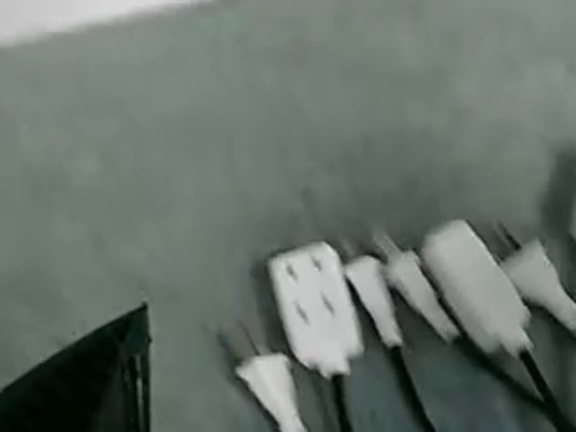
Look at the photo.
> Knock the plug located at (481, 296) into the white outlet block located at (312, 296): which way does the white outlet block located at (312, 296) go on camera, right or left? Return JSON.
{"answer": "left"}
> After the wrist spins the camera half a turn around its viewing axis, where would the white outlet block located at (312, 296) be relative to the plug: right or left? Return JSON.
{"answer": "right"}
